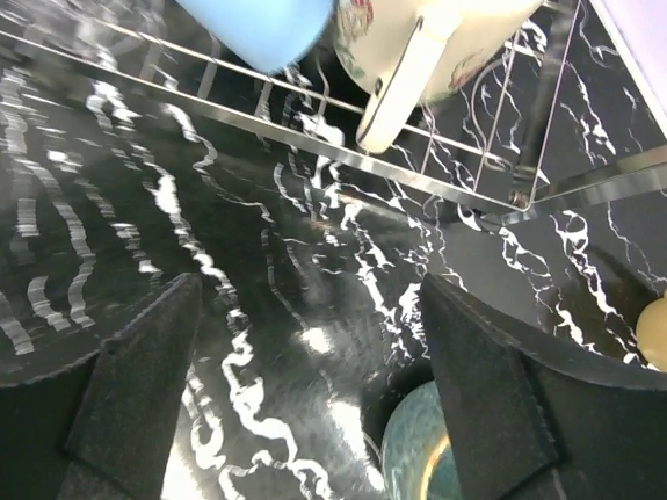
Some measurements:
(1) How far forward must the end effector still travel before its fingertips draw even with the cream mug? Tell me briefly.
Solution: About 119mm, forward only.
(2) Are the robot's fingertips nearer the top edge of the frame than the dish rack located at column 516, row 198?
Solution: No.
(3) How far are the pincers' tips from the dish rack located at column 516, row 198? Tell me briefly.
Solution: Around 199mm, I'd say.
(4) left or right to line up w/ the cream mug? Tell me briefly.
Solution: Should be right.
